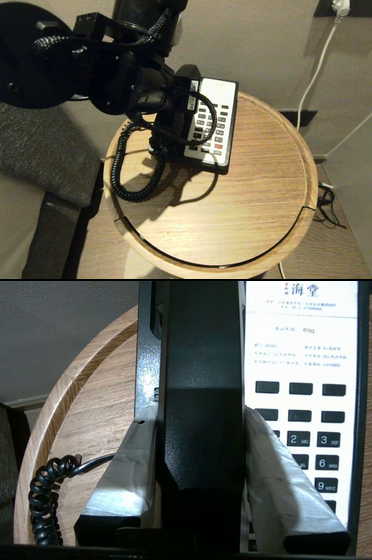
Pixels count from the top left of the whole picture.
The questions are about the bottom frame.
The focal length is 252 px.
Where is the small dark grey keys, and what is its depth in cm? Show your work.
Position in the image: (298, 438)
Opposite edges: (287, 438), (309, 439)
Span in pixels = sqrt((309 - 287)**2 + (439 - 438)**2) = 22 px
Physical span ~ 1.5 cm
Depth = focal length * physical span / span in pixels = 252 * 1.5 / 22 = 17.2 cm
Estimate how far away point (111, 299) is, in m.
0.37
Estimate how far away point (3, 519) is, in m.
0.61
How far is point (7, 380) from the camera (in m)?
0.56
